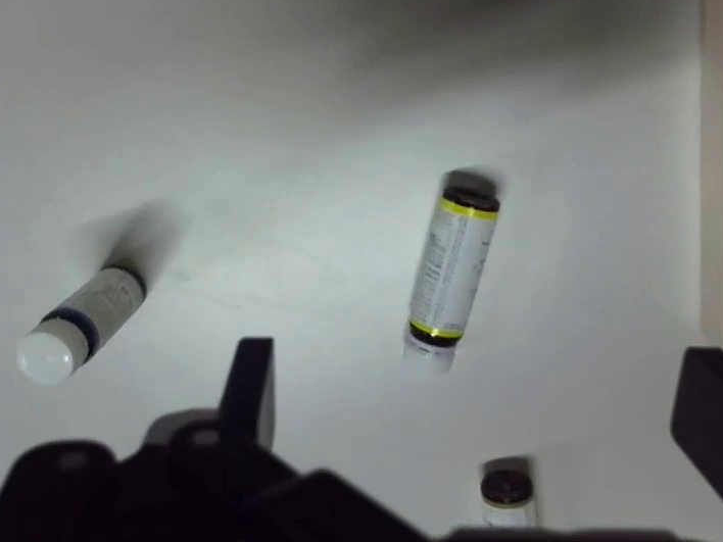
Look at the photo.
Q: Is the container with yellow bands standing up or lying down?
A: It is lying on its side.
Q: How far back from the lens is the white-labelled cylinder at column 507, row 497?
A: 0.343 meters
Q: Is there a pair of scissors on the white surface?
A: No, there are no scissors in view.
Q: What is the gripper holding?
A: Nothing visible
